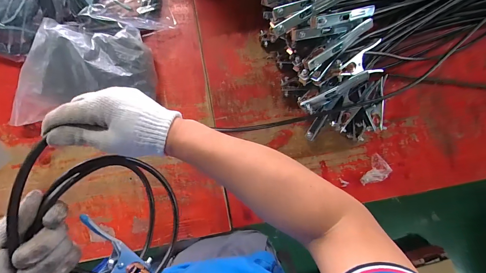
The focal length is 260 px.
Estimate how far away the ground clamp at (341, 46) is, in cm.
56.1
